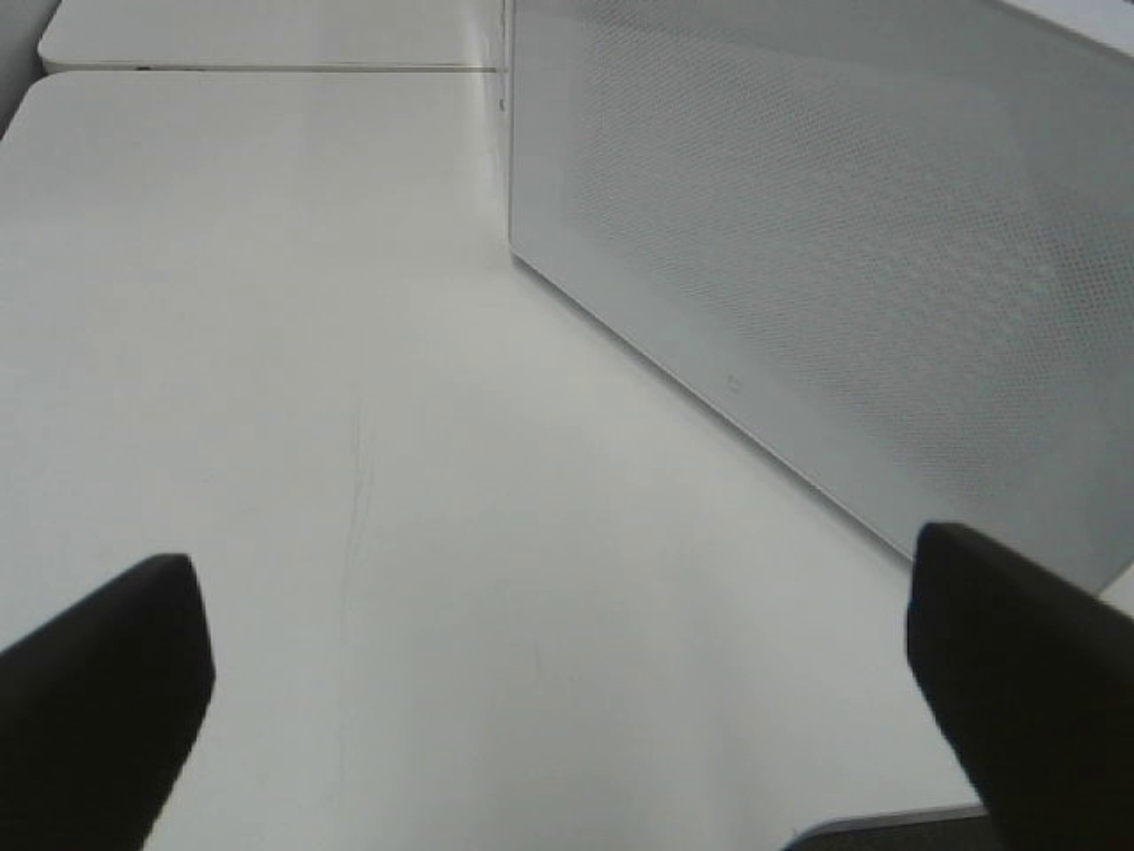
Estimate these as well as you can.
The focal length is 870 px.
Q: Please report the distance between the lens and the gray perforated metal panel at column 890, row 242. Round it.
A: 13 in
